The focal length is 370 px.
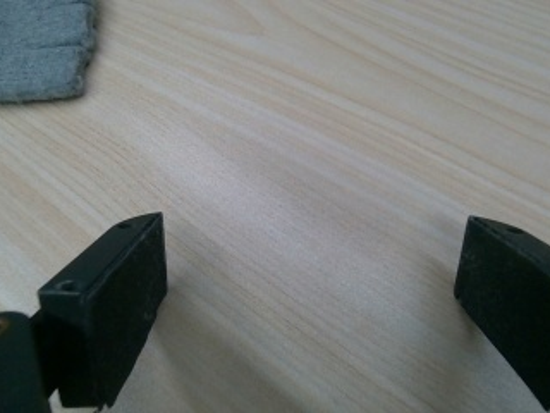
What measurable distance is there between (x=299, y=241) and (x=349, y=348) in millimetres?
32

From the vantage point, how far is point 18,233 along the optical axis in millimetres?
111

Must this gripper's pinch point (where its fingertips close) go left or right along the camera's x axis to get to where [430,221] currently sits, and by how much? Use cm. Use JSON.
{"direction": "right", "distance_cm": 3.9}

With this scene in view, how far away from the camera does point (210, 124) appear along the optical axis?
0.132 meters

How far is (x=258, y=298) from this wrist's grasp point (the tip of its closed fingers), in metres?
0.025

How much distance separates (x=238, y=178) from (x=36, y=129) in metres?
0.074

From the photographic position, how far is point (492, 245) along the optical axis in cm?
7.7

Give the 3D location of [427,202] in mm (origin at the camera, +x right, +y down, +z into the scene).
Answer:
(48, -1, 118)

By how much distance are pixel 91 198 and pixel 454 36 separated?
6.11 inches

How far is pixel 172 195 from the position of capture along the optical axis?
0.388 ft

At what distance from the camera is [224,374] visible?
3.68 inches

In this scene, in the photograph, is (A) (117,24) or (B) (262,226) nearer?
(B) (262,226)

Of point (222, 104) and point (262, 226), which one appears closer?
point (262, 226)

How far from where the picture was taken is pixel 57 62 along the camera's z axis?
13.8 centimetres

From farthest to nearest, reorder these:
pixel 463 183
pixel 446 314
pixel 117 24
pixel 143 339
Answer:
pixel 117 24
pixel 463 183
pixel 446 314
pixel 143 339

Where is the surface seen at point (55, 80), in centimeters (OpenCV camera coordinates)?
(-8.0, -4.6, 13.5)

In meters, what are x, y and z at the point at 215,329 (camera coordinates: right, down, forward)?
(-0.016, 0.033, 0.099)

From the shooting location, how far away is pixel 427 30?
0.158 meters

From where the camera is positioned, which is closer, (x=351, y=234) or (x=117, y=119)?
(x=351, y=234)

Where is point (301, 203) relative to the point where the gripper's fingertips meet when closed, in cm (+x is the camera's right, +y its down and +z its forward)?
(0.0, -0.7, 0.5)

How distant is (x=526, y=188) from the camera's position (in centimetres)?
12.1

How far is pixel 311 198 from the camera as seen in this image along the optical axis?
0.118m

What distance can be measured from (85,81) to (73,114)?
0.054 feet

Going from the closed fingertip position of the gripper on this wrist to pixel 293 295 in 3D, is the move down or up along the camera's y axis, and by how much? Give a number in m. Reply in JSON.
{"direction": "down", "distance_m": 0.018}

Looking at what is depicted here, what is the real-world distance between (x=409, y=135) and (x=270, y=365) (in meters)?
0.089

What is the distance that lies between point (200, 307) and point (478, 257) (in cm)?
7.0

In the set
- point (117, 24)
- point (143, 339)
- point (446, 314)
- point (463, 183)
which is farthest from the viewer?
point (117, 24)
